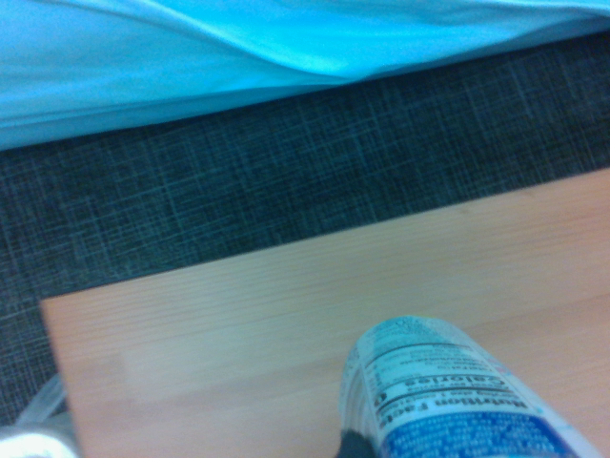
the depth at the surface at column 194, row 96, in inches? around 20.1 inches
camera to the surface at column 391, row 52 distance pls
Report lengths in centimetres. around 47.7 centimetres
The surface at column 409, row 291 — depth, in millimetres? around 318 millimetres
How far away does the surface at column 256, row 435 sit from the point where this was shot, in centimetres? around 31.5 centimetres
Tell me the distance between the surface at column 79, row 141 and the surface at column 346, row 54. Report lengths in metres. around 0.448 metres
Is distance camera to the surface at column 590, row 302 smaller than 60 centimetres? yes
